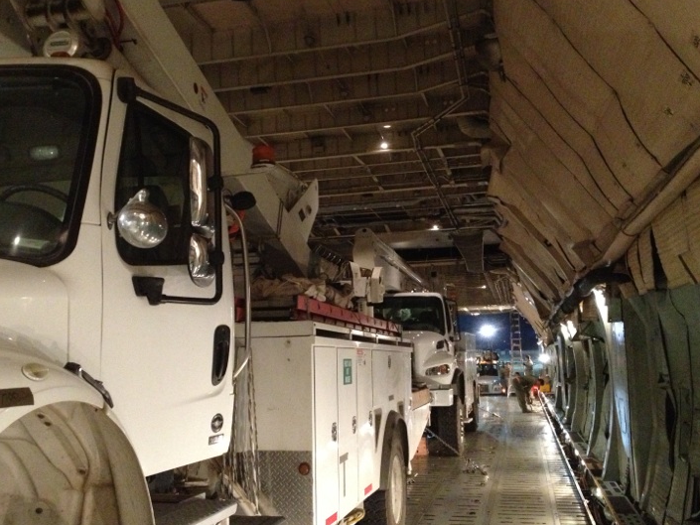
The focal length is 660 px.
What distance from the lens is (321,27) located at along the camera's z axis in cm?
692

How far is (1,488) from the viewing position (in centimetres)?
213

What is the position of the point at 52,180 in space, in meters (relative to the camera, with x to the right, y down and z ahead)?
(-1.07, -0.30, 2.37)

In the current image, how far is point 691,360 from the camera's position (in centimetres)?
439

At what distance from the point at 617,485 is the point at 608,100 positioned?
4.20m

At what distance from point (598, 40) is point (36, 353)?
3.15 meters

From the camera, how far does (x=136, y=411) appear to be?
95.7 inches

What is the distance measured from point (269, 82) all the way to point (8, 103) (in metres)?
5.55

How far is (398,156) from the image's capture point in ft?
35.9

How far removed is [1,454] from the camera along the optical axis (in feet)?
6.86

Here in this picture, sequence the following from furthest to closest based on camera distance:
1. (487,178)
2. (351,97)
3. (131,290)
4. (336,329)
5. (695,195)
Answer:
(487,178), (351,97), (336,329), (695,195), (131,290)

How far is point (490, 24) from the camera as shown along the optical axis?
6.69 m

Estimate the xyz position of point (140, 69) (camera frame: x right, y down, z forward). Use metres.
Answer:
(-1.07, -0.98, 3.37)

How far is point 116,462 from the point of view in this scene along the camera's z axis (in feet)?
6.95

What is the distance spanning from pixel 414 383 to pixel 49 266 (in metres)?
8.23

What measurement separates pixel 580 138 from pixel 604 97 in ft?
2.58

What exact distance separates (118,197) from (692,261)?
307 cm

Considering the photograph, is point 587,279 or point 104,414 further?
point 587,279

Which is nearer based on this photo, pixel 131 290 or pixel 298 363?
pixel 131 290

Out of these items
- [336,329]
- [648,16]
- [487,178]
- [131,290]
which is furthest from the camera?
[487,178]

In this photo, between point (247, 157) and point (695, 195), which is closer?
point (695, 195)

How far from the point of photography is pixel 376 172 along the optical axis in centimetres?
1175

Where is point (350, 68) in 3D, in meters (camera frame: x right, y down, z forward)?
(0.01, -2.21, 7.61)
